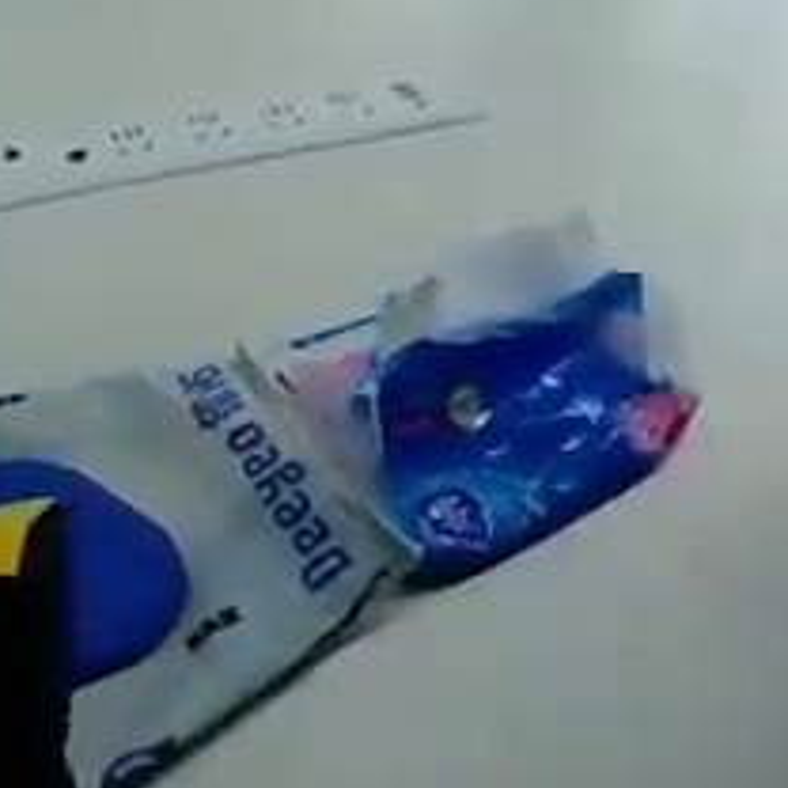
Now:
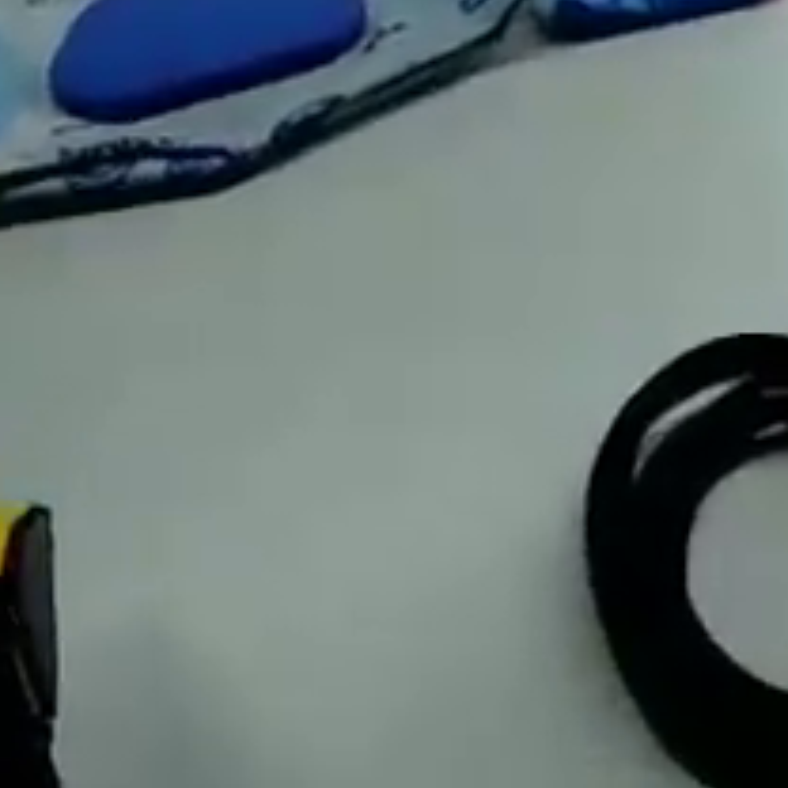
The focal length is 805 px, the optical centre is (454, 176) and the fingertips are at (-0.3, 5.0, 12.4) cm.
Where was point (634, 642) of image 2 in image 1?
out of view
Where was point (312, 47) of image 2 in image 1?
[127, 642]
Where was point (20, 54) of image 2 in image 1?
out of view
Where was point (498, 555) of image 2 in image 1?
out of view
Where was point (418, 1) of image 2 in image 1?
[250, 565]
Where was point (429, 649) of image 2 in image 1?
out of view
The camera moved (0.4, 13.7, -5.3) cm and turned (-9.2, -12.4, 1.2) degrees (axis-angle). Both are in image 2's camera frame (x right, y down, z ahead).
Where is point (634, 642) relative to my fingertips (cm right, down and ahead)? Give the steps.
Match in image 1: out of view, so can't triangulate
Depth by eye ~ 13.3 cm
Right of the camera ~ 3.5 cm
Down from the camera ~ 8.9 cm
Offset = (right, down, depth) - fingertips = (3.5, 8.9, 13.3) - (-0.3, 5.0, 12.4) = (3.8, 3.9, 0.9) cm
Would the fingertips close on that exact spot? no
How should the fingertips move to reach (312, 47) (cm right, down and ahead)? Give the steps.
Match in image 1: (127, 642)
Lens distortion: too large to triangulate
Depth by eye ~ 25.7 cm
Right of the camera = (x - centre x) * depth / focal length = (312 - 454) * 25.7 / 805 = -4.5 cm
Down from the camera = (y - centre y) * depth / focal length = (47 - 176) * 25.7 / 805 = -4.1 cm
Offset = (right, down, depth) - fingertips = (-4.5, -4.1, 25.7) - (-0.3, 5.0, 12.4) = (-4.2, -9.1, 13.3) cm
Would the fingertips close on that exact spot? no
